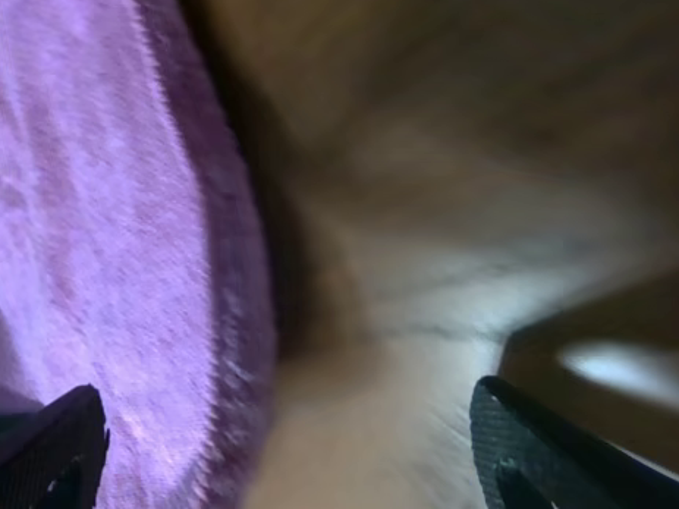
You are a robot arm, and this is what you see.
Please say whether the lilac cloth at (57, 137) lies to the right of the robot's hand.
No.
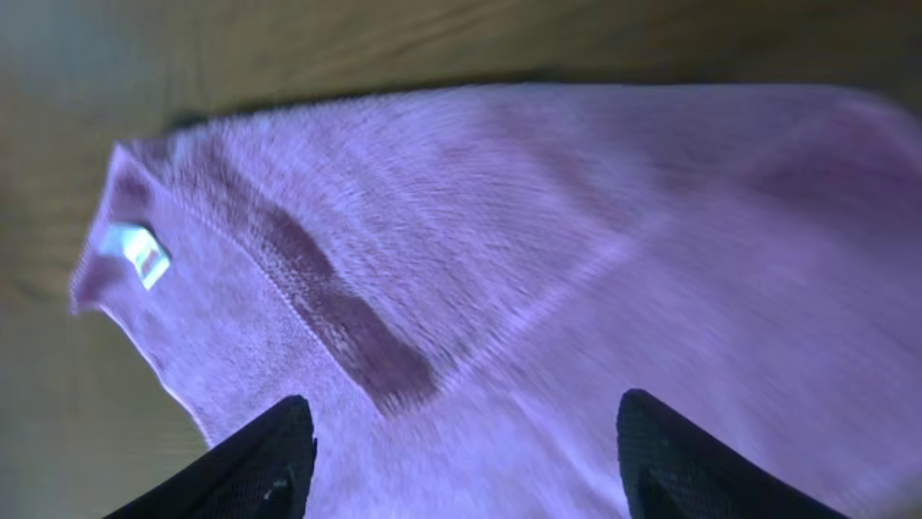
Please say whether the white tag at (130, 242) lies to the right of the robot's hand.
No.
